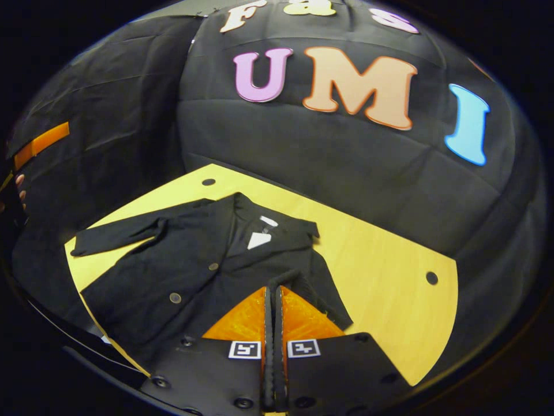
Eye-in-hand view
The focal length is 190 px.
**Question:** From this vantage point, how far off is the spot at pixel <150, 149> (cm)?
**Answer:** About 87.7 centimetres.

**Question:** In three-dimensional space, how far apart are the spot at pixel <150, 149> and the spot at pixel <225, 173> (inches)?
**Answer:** About 22.0 inches.

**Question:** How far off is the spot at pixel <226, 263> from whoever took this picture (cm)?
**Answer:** About 38.1 centimetres.

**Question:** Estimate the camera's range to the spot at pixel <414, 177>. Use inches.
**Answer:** About 19.0 inches.

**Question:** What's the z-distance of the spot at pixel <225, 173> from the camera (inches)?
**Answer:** About 31.0 inches.

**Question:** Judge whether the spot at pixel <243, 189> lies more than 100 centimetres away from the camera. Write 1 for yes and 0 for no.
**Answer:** 0

